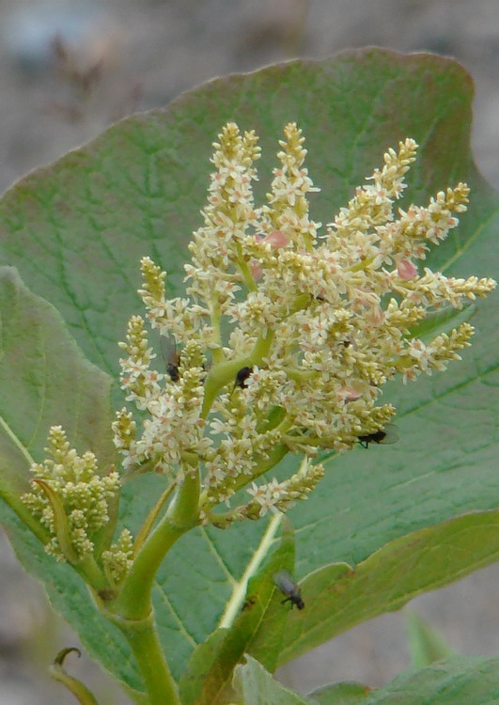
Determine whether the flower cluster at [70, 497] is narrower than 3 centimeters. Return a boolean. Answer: True
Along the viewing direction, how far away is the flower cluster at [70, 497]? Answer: 21.4 centimeters.
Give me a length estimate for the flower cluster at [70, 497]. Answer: 1.7 centimeters.
